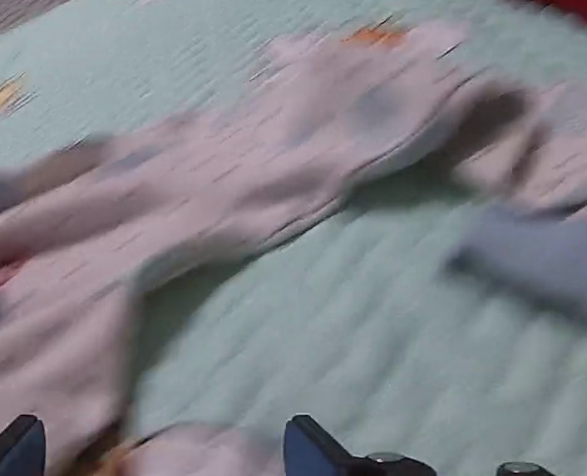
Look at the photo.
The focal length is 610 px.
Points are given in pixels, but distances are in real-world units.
Prompt: The point at 196,414 is how far from the point at 189,429? Reply in plain English.
Response: Going straight from the point at 189,429 to the point at 196,414 covers 0.5 cm.

Prompt: How far would I have to move to get from the point at 313,297 to the point at 22,437 in a straight line? Reply in plain English.
Response: Straight-line distance, the point at 313,297 to the point at 22,437: 11.2 cm.

Prompt: What's the distance between the point at 405,335 and the point at 7,112? Reply in plain English.
Response: The estimated distance from the point at 7,112 to the point at 405,335 is 42.6 cm.

Prompt: In this picture, how far from the camera is the point at 22,437? Reply in plain English.
Response: The depth of the point at 22,437 is 10.3 cm.

Prompt: Would you say the point at 7,112 sits under 90 cm away from the camera? True or false?
Response: True.

Prompt: In terms of distance to the camera, which is greater: the point at 313,297 or the point at 86,418? Reply in plain English.
Response: Between the point at 313,297 and the point at 86,418, the more distant from the lens is the point at 313,297.

Prompt: In this picture, how far from the camera is the point at 189,429? Reply in plain English.
Response: The distance from the camera to the point at 189,429 is 16.9 cm.

